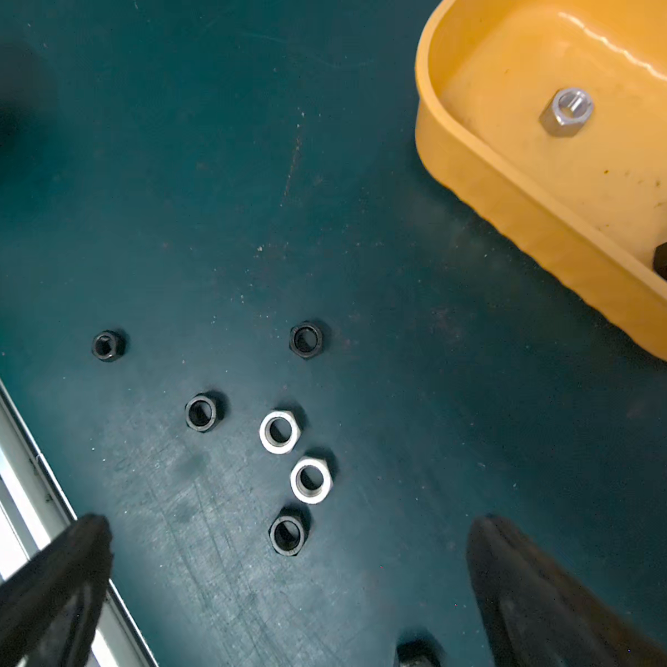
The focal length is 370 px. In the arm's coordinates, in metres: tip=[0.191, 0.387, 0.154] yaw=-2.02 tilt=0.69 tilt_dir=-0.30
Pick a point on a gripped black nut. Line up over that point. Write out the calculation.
Gripped black nut: pixel (109, 343)
Going straight down, the gripper lands at: (309, 469)
Error right in the image ≈ -0.137 m
Error up in the image ≈ 0.073 m
Image right, in the arm's axes = (cos(yaw), sin(yaw)) = (cos(-2.02), sin(-2.02)) = (-0.434, -0.901)
Image up, in the arm's axes = (-sin(yaw), cos(yaw)) = (0.901, -0.434)
Move = error right * image right + error up * image up = -0.137 * (-0.434, -0.901) + 0.073 * (0.901, -0.434) = (0.125, 0.092) m
Target = tip + move = (0.191, 0.387) + (0.125, 0.092) = (0.316, 0.479) m
Length of the move = sqrt(0.125^2 + 0.092^2) = 0.155 m
Lined up to begin with (within 0.02 m)? 0.155 >= 0.02, so no
